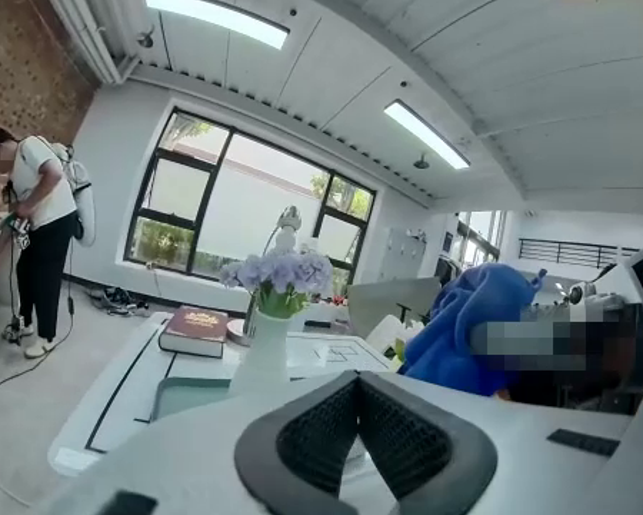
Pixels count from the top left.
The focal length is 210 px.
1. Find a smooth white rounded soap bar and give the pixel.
no smooth white rounded soap bar in this image
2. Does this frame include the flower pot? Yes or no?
yes
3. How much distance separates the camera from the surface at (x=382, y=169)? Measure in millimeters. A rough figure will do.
about 3379mm
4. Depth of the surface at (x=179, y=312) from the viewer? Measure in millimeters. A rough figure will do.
about 589mm
